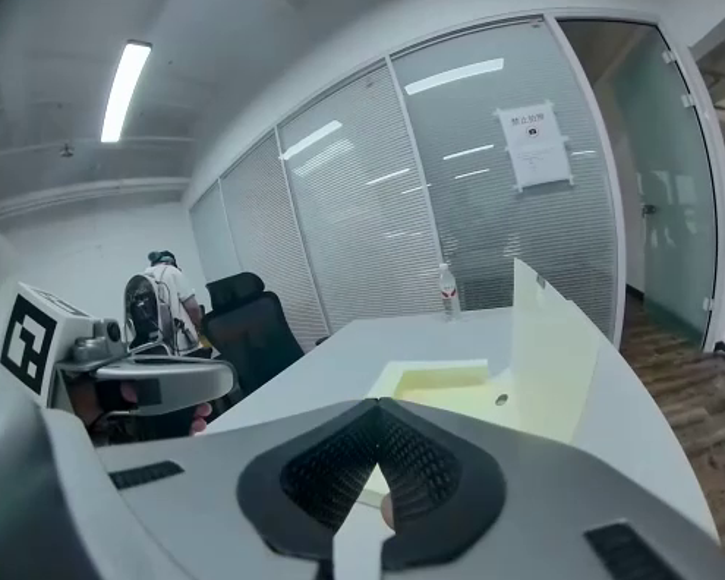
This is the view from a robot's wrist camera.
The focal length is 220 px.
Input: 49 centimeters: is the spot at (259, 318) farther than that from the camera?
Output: Yes.
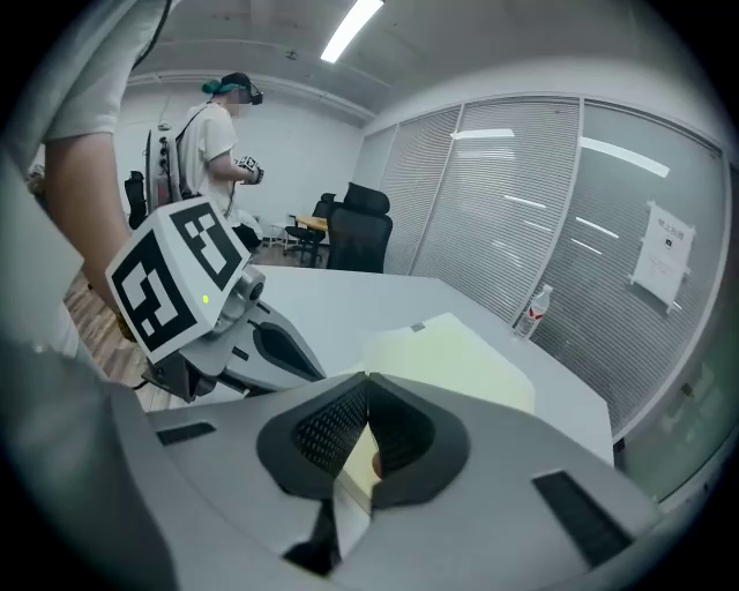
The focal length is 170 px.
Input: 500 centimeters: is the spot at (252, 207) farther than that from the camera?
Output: No.
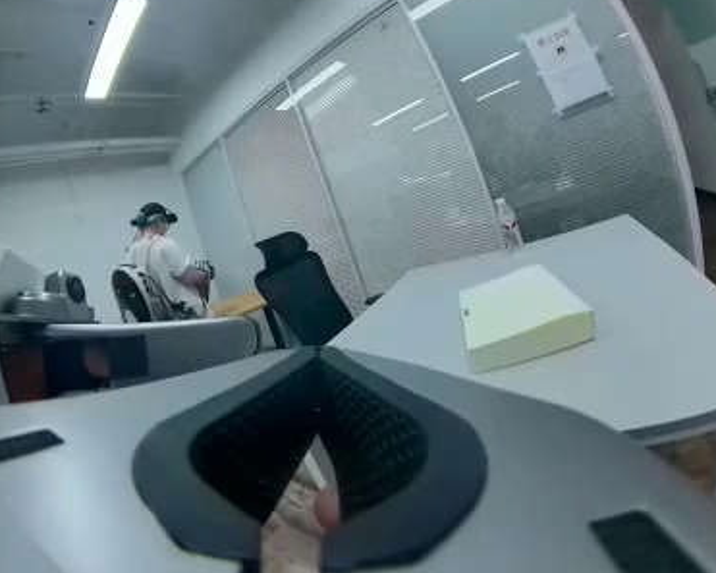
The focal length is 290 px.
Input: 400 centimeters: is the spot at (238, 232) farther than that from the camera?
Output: No.
